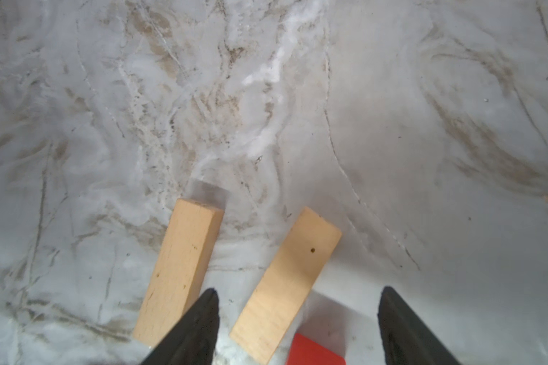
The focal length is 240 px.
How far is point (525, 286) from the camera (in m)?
0.126
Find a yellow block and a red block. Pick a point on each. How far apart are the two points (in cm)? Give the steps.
Yellow block: pixel (305, 250), depth ≈ 12.9 cm
Red block: pixel (313, 363), depth ≈ 11.7 cm
Gap across the image ≈ 4.8 cm
Depth gap = 12.9 - 11.7 = 1.2 cm
Total distance = √(gap across the image² + depth gap²) = √(4.8² + 1.2²) = 4.9 cm
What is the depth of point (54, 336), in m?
0.155
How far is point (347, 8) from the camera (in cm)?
16.0
